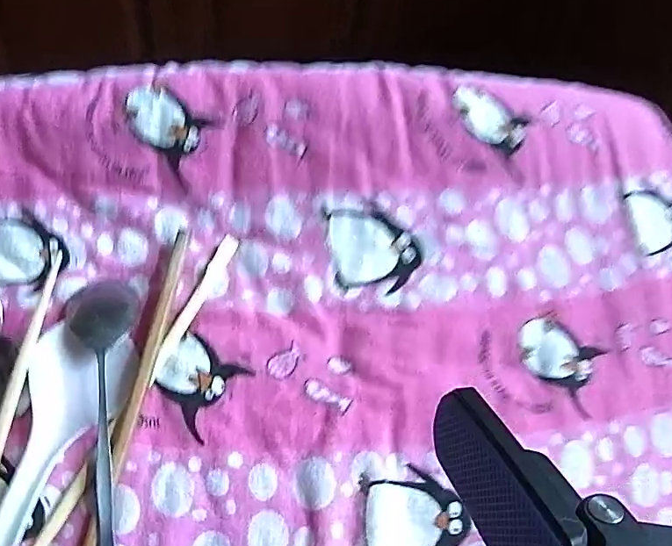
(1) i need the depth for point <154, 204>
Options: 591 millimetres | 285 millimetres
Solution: 285 millimetres
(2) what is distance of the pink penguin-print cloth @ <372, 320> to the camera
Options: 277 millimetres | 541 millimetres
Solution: 277 millimetres
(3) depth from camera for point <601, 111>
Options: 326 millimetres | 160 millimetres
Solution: 326 millimetres
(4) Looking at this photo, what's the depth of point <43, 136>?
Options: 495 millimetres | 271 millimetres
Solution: 271 millimetres
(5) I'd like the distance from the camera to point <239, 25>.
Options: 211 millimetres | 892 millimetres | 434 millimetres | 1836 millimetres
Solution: 892 millimetres
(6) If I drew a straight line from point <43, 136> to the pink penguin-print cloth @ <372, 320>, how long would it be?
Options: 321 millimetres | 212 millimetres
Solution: 212 millimetres
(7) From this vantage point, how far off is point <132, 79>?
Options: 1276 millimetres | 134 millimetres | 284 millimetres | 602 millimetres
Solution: 284 millimetres
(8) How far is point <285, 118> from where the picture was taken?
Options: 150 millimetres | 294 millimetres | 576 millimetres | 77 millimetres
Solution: 294 millimetres
